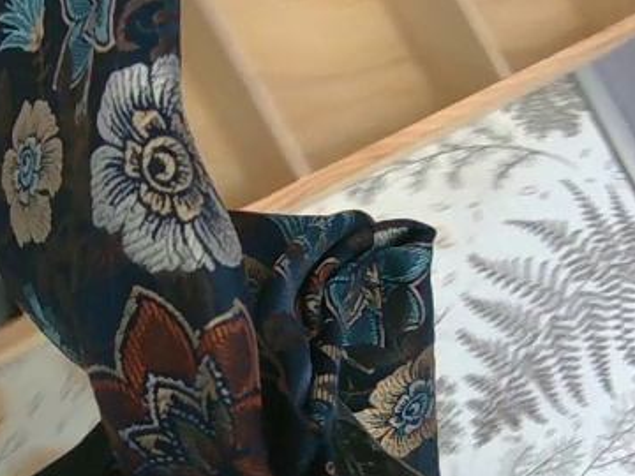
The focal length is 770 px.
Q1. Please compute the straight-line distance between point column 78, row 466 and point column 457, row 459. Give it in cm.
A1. 27.5 cm

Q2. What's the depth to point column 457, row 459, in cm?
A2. 34.5 cm

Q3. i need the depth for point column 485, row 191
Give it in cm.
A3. 38.7 cm

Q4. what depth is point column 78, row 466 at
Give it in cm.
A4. 9.7 cm

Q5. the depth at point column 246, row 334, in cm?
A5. 9.6 cm

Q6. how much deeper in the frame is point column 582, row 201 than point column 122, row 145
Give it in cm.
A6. 30.7 cm

